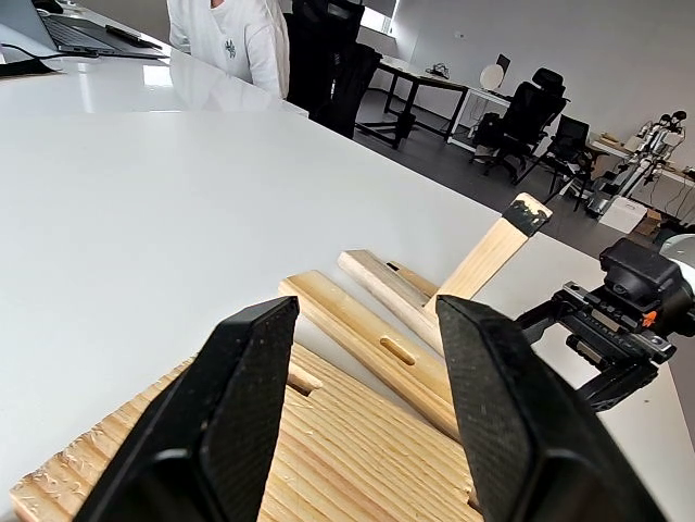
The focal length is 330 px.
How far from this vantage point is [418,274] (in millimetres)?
374

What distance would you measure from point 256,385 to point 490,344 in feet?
0.16

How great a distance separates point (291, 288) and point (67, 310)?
0.15m

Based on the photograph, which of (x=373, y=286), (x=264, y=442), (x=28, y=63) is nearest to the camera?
(x=264, y=442)

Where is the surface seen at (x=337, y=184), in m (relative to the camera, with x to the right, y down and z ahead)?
(-0.032, -0.153, 0.509)

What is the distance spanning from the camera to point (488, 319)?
0.247ft

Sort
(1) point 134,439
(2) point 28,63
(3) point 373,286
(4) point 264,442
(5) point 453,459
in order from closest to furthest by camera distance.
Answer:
(1) point 134,439
(4) point 264,442
(5) point 453,459
(3) point 373,286
(2) point 28,63

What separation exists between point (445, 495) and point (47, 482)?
173 millimetres

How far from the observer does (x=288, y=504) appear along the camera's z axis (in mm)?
146

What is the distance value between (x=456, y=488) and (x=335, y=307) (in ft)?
0.47

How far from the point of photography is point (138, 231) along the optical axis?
11.80 inches

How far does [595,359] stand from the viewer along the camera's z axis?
9.48 inches

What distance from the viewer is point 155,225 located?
1.021ft

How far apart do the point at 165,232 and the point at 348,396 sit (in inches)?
9.30

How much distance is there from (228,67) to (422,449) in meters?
1.09

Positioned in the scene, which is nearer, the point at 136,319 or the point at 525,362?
the point at 525,362

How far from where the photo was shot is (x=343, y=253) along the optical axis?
13.17 inches

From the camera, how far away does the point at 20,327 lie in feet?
0.66

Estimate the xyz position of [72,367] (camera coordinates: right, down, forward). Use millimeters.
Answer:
(-167, 49, 192)

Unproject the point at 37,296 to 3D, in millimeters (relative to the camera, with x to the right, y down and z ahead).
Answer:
(-215, 9, 220)

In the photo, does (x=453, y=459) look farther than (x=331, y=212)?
No

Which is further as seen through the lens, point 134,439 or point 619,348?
point 619,348

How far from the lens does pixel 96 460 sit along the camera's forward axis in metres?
0.13
